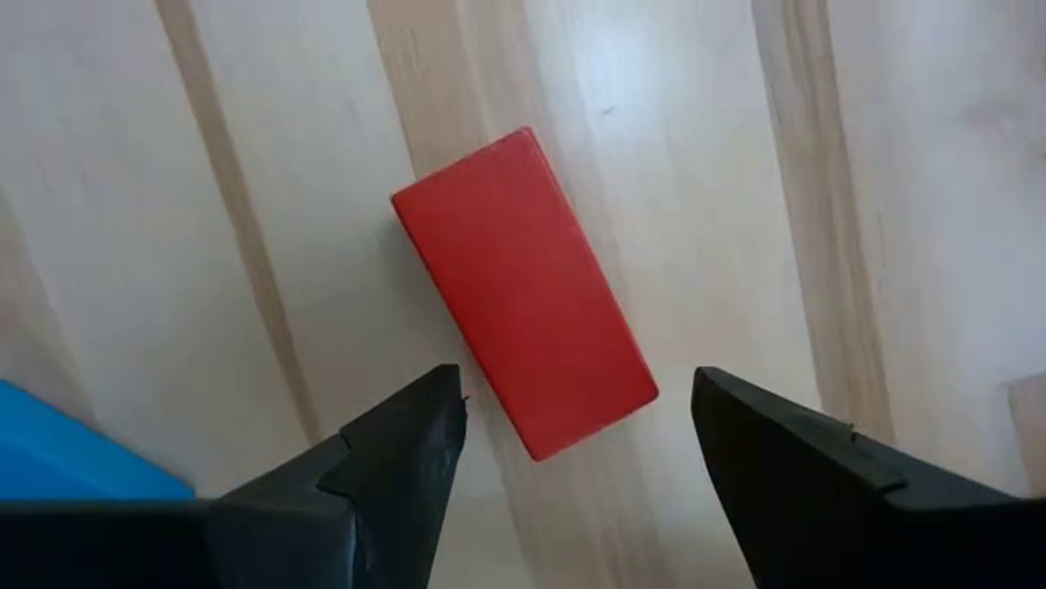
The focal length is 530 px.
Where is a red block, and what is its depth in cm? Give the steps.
Pixel: (523, 293)
Endpoints: (458, 161), (599, 429)
Size in the image = sqrt((599 - 458)**2 + (429 - 161)**2) = 303 px
Real size ~ 5.9 cm
Distance from the camera = focal length * real size / size in the image = 530 * 5.9 / 303 = 10.3 cm
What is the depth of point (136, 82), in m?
0.113
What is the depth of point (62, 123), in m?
0.112
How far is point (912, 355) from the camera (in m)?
0.146
